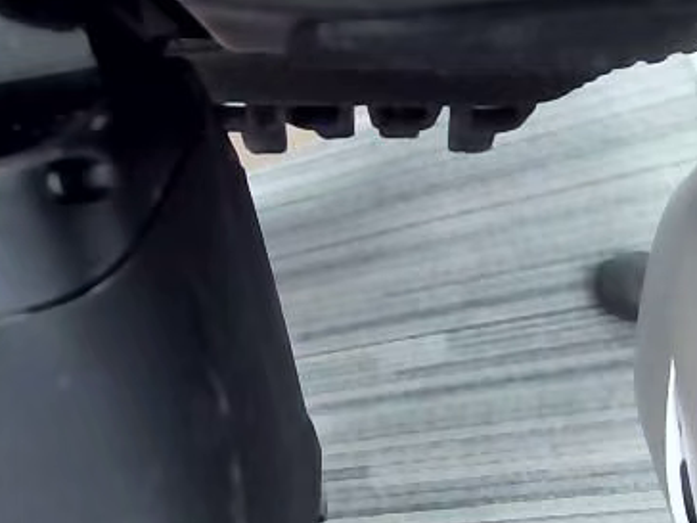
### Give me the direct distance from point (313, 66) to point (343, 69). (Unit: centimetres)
0.4 centimetres.

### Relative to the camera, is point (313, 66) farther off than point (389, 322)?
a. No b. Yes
a

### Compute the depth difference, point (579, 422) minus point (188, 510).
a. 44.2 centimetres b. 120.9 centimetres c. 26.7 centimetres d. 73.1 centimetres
a

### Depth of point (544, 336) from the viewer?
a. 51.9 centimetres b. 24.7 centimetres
a

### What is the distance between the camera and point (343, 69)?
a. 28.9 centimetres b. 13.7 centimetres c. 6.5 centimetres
c

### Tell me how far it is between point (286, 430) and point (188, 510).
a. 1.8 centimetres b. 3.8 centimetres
a

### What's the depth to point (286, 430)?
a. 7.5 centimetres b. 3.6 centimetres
a

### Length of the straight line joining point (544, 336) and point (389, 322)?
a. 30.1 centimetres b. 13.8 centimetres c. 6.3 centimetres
b

